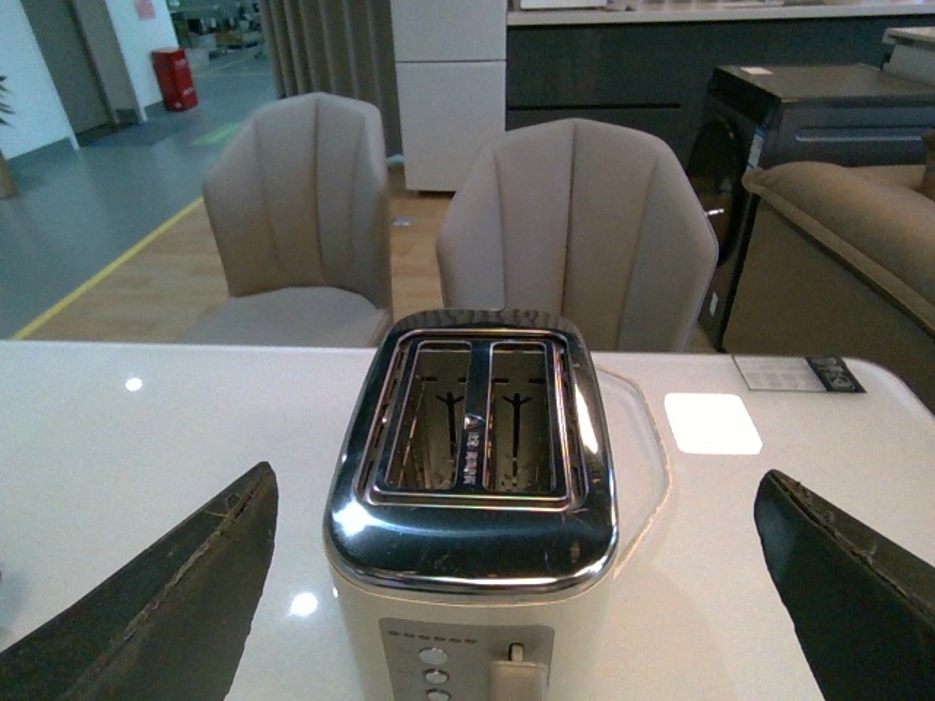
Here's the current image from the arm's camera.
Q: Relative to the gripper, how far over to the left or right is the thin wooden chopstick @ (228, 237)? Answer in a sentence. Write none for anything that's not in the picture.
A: none
